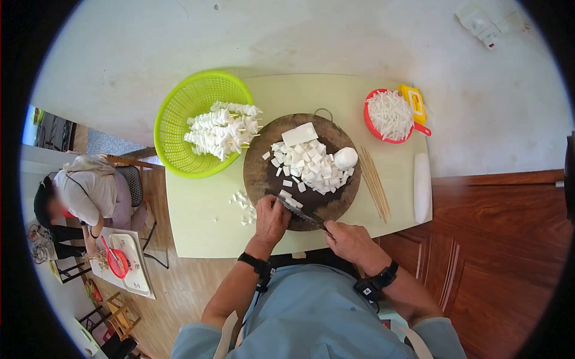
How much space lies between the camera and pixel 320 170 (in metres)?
0.471

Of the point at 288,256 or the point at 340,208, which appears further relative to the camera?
the point at 288,256

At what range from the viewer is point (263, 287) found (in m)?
0.403

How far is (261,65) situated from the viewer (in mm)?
477

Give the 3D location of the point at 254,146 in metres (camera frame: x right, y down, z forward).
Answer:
(-0.127, -0.085, 0.496)

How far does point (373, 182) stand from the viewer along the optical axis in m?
0.571

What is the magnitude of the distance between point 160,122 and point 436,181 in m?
0.977

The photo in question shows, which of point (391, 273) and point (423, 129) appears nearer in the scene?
point (391, 273)

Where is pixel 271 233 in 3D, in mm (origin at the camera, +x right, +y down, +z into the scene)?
(-68, 134, 429)

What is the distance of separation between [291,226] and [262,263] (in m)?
0.138

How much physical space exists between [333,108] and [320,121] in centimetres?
8.3

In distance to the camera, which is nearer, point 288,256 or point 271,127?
point 271,127

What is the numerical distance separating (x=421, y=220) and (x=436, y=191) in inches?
5.71

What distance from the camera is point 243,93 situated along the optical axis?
448 mm

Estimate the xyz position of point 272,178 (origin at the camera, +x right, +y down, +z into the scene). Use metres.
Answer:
(-0.076, 0.002, 0.495)

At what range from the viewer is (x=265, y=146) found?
1.629 ft

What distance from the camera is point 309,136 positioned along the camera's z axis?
0.492 m

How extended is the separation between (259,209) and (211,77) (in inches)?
16.19

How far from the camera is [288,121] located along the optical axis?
0.508 metres

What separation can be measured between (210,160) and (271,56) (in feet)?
1.175

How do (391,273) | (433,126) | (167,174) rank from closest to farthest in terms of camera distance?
(391,273)
(167,174)
(433,126)

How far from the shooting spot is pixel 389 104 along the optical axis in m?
0.467

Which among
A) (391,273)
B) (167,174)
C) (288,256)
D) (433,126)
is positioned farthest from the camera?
(288,256)
